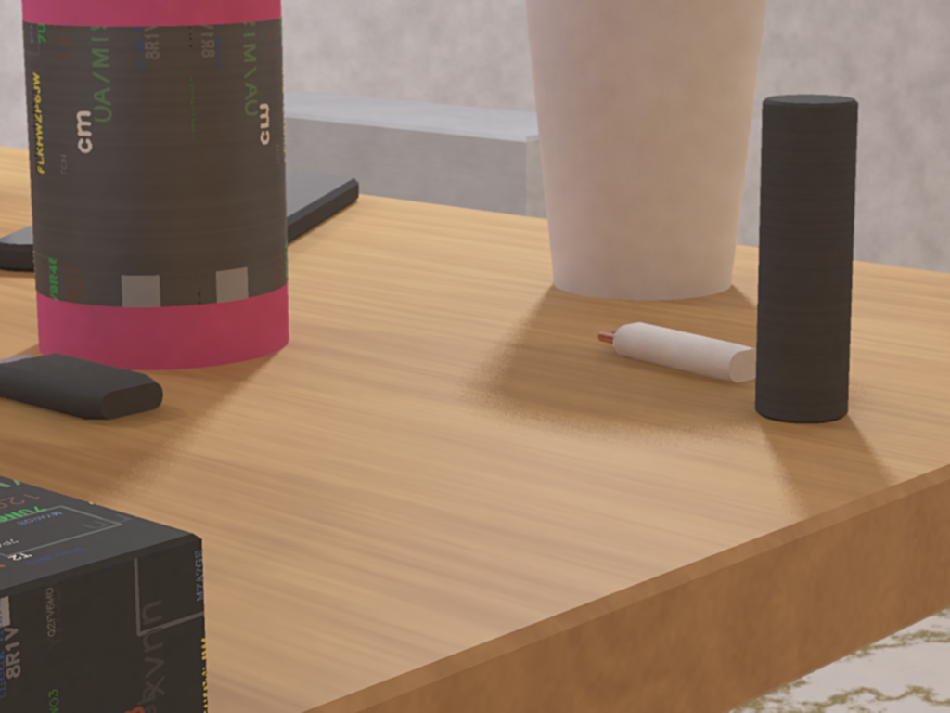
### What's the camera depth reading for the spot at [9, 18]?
Close to 3059 mm.

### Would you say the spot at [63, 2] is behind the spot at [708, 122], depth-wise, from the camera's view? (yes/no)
No

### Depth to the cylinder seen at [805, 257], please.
The cylinder seen at [805, 257] sits about 445 mm away.

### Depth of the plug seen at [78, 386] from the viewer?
Somewhere near 458 mm.

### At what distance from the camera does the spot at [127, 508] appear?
Roughly 395 mm.

